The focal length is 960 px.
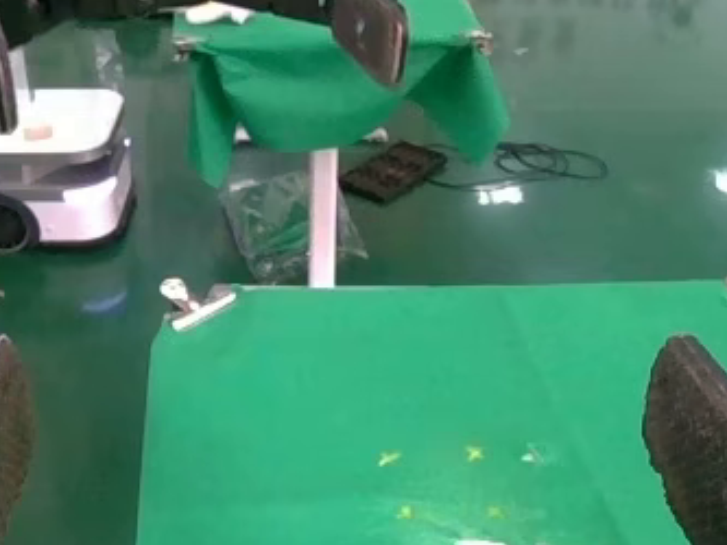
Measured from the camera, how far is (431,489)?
0.719 m

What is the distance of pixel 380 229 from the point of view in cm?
230.0

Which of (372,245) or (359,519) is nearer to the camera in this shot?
(359,519)

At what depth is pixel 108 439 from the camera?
1844mm

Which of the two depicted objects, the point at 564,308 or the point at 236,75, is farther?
the point at 236,75

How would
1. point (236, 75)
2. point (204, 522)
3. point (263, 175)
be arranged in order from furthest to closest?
point (263, 175) > point (236, 75) > point (204, 522)

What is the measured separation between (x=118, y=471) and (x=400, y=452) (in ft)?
3.791

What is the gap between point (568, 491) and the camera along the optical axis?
0.726m

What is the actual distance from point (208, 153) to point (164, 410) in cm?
110.0

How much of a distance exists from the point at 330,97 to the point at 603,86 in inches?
63.23

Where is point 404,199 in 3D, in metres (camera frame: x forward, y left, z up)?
(2.421, -0.097, 0.181)

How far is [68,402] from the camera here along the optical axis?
1.931 m

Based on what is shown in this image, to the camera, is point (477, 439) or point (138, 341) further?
point (138, 341)

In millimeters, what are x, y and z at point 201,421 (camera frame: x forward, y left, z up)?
(766, 133, -122)

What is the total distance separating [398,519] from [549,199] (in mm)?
1848

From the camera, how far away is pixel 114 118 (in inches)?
94.07

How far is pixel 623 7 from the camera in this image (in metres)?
3.644

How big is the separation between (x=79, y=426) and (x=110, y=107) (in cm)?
95.5

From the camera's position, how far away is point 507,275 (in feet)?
7.152

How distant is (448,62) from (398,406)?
88.9 cm

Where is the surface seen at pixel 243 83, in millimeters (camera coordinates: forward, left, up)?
(1688, 217, 334)

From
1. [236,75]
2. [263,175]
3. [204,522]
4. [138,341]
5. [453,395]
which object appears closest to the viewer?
[204,522]

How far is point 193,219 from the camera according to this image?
101.71 inches
